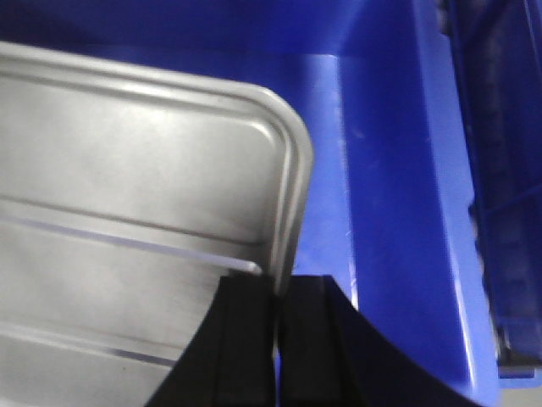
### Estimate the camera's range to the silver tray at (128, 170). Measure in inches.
5.0 inches.

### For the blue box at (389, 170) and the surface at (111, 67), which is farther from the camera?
The blue box at (389, 170).

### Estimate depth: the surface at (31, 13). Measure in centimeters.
40.5 centimeters.

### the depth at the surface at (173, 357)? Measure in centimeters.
13.9 centimeters.

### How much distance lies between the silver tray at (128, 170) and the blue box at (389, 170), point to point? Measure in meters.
0.254 meters.

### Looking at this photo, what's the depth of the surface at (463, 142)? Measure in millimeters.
277 millimeters.

